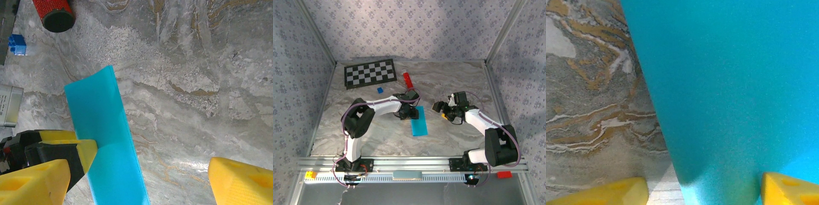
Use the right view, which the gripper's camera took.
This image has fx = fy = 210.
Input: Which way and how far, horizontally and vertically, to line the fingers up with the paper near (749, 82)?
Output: 1.9 centimeters to the right, 4.4 centimeters up
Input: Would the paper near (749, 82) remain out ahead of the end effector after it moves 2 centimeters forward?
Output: nope
